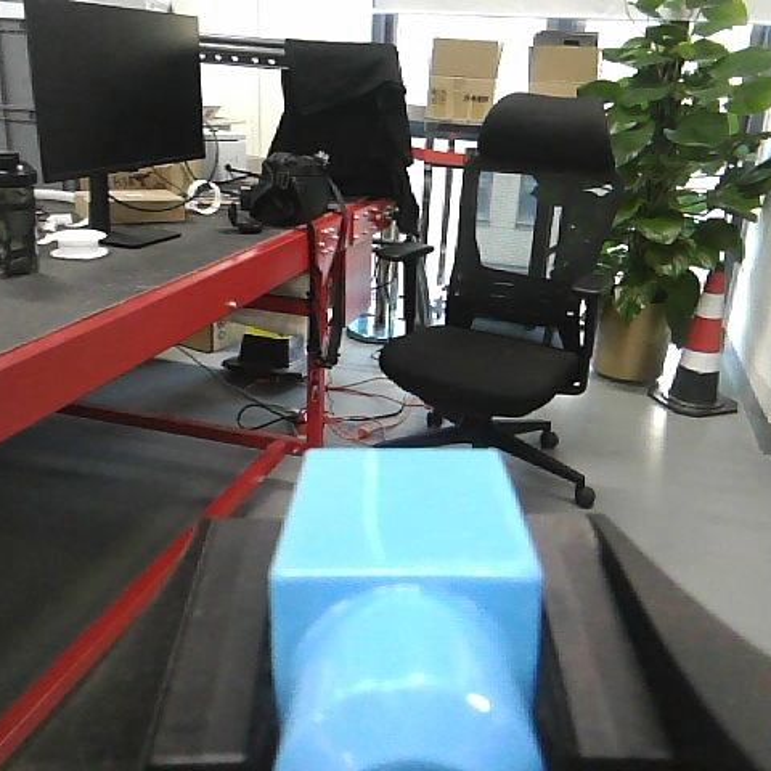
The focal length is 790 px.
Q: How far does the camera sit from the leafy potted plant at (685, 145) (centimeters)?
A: Looks like 268.5 centimeters.
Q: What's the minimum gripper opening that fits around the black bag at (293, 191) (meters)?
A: 0.165 meters wide.
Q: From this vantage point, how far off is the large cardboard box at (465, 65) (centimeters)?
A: Roughly 294.5 centimeters.
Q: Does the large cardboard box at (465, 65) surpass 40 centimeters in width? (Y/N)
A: N
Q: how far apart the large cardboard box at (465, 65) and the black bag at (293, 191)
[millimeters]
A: I get 1362 millimeters.
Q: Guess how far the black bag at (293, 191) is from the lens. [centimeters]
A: Looks like 188.0 centimeters.
